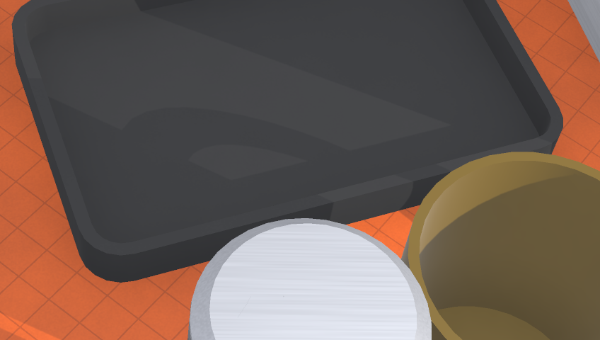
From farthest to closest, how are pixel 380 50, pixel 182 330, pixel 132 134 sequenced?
pixel 380 50 > pixel 132 134 > pixel 182 330

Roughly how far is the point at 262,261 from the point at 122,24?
0.226 metres

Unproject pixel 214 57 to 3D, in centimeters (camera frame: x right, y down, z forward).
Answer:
(-3.1, -4.1, 50.8)

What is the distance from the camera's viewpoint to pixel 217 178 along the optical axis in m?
0.477

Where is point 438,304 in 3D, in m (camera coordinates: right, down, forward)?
(0.045, 0.043, 0.452)

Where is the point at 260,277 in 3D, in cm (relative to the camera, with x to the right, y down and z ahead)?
(-0.9, 2.3, 30.4)

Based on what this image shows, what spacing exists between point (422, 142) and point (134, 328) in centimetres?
12.5

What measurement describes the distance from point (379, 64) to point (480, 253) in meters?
0.109

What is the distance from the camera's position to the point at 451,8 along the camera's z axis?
1.753ft

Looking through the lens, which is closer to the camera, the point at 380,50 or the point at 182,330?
the point at 182,330

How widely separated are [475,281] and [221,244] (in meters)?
0.083

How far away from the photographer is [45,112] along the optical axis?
0.469m

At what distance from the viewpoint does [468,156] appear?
1.564 ft

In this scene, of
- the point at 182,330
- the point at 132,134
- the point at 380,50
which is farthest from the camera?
the point at 380,50

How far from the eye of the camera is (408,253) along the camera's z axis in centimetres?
36.9

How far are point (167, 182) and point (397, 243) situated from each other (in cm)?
8.1

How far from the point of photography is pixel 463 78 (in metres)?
0.515

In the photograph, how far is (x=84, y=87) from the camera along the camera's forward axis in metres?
0.494

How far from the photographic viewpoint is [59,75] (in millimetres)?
496

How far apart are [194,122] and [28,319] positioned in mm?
93

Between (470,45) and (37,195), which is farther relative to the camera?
(470,45)

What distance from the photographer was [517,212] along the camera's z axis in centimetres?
41.2
